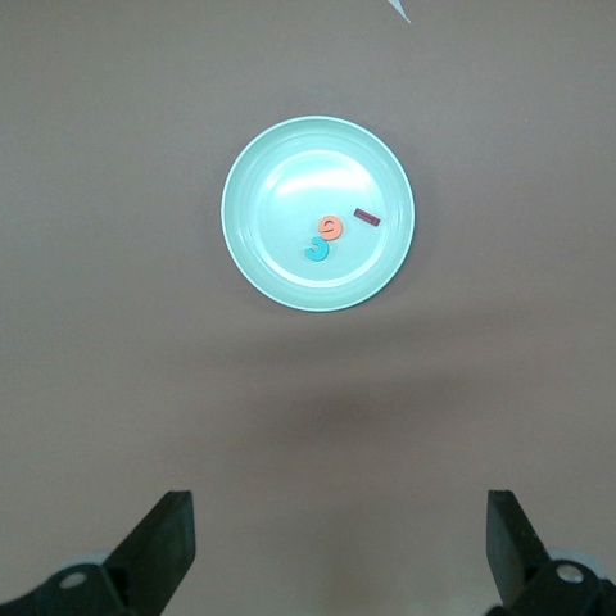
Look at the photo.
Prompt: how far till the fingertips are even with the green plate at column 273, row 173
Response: 37 cm

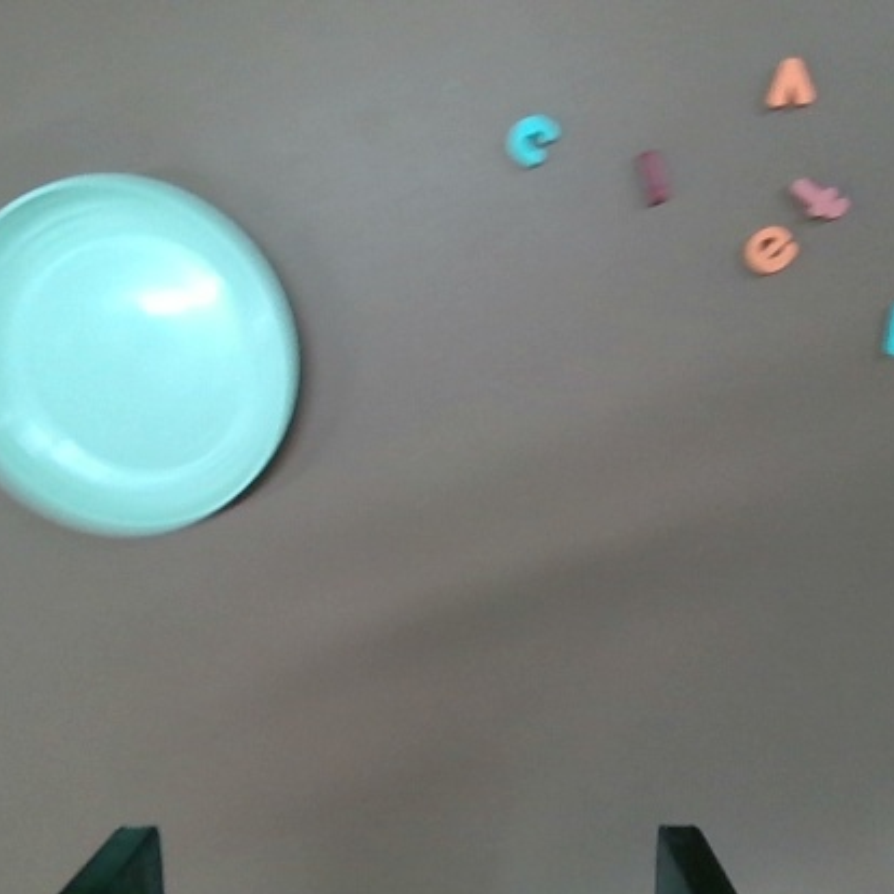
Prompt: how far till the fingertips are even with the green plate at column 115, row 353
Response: 34 cm

